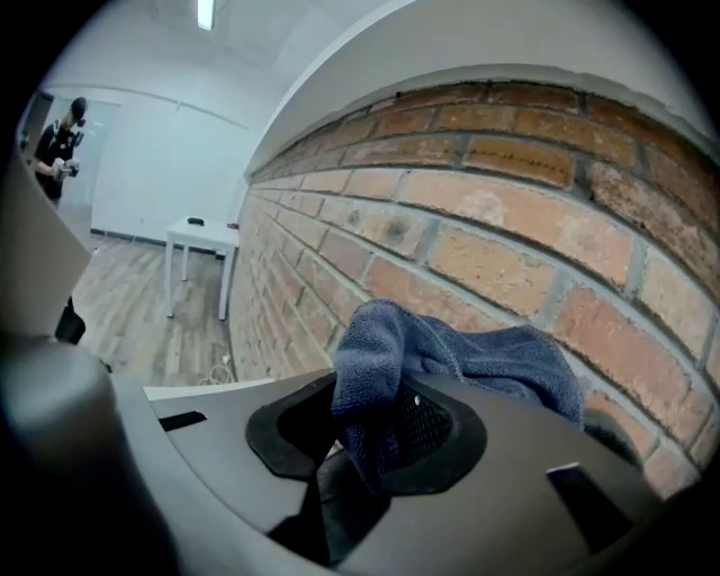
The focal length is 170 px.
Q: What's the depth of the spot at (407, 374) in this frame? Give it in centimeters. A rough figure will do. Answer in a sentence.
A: Looking through the camera, the spot at (407, 374) is about 9 centimeters away.
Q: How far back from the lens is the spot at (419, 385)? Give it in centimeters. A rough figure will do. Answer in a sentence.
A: From the lens, the spot at (419, 385) is about 8 centimeters away.
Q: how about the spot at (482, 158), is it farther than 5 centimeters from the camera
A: Yes
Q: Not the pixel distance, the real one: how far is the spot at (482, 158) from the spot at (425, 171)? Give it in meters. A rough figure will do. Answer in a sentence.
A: A straight line from the spot at (482, 158) to the spot at (425, 171) would be 0.06 meters long.
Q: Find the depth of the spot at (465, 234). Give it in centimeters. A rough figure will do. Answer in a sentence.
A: The spot at (465, 234) sits 14 centimeters from the camera.
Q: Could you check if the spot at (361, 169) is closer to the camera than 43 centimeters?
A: Yes
